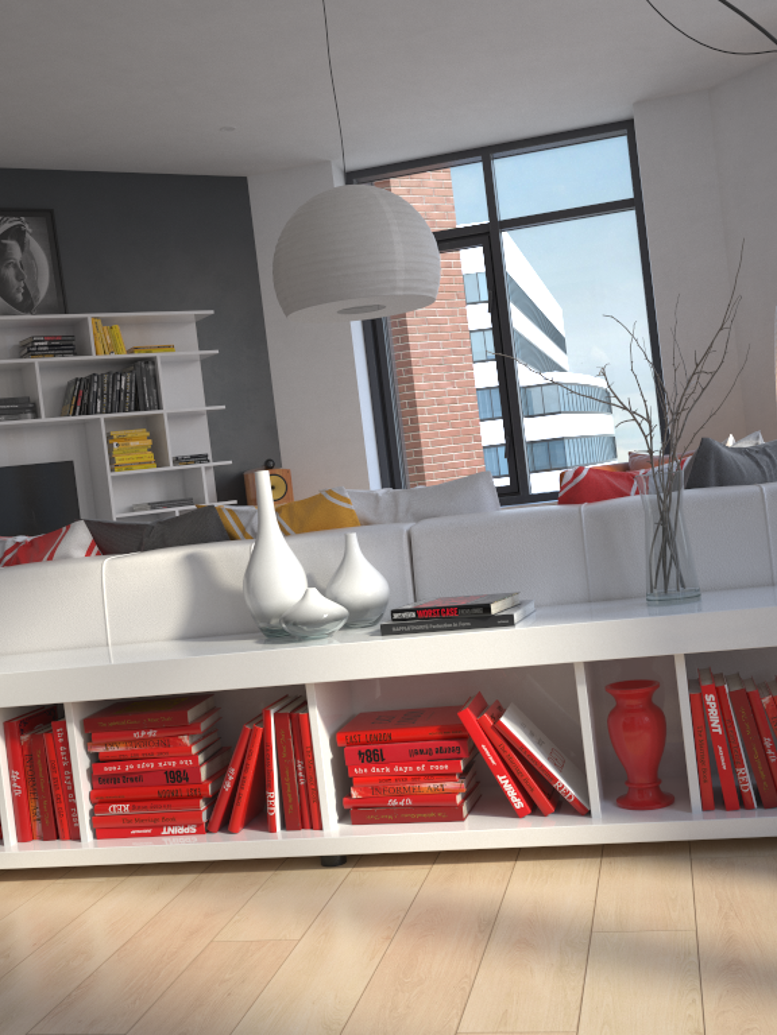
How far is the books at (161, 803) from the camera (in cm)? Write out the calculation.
Opposite edges: (93, 805), (211, 799)
Actual size ≈ 28.4 cm
Size in the image = √((211 - 93)² + (805 - 799)²) = 118 px
Focal length ≈ 1200 px
Depth = focal length × actual size / size in the image = 1200 × 28.4 / 118 = 288.8 cm
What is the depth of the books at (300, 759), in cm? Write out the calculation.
Opposite edges: (297, 707), (304, 829)
Actual size ≈ 28.3 cm
Size in the image = √((304 - 297)² + (829 - 707)²) = 122 px
Depth = focal length × actual size / size in the image = 1200 × 28.3 / 122 = 278.4 cm
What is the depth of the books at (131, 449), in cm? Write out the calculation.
Opposite edges: (111, 450), (151, 449)
Actual size ≈ 24.6 cm
Size in the image = √((151 - 111)² + (450 - 449)²) = 40 px
Depth = focal length × actual size / size in the image = 1200 × 24.6 / 40 = 738.0 cm
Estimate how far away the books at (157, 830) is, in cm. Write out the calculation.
Opposite edges: (94, 833), (206, 828)
Actual size ≈ 27.0 cm
Size in the image = √((206 - 94)² + (833 - 828)²) = 112 px
Depth = focal length × actual size / size in the image = 1200 × 27.0 / 112 = 289.3 cm
